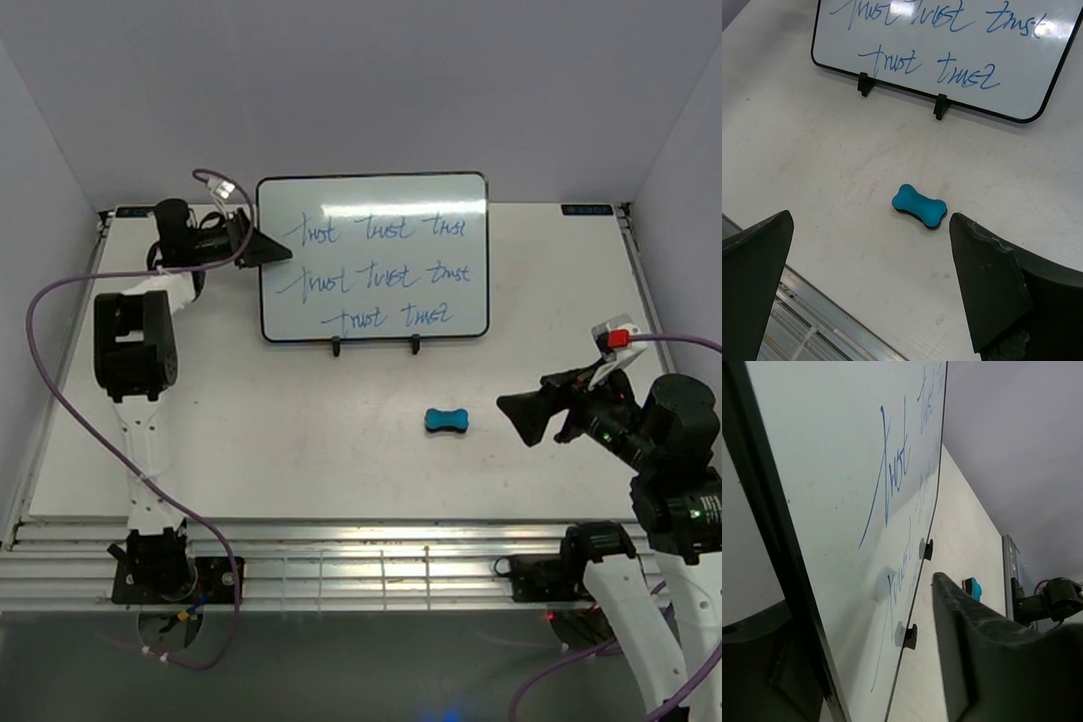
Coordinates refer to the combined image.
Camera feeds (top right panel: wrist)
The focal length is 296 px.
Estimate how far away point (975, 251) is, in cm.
11.0
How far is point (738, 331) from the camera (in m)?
0.10
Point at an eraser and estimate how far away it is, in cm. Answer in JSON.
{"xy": [920, 206], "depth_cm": 39.3}
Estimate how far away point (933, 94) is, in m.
0.45
